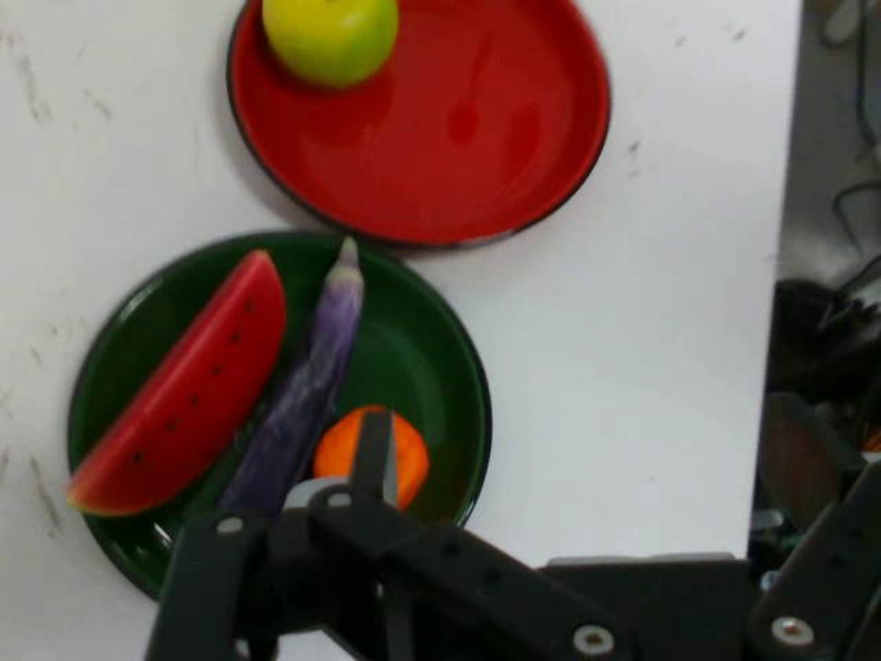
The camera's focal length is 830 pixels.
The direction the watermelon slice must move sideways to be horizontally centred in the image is right.
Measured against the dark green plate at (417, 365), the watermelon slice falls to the left in the image.
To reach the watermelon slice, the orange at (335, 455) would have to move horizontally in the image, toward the left.
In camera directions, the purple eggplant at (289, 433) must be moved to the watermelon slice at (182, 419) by 50 millimeters to the left, 10 millimeters up and 20 millimeters back.
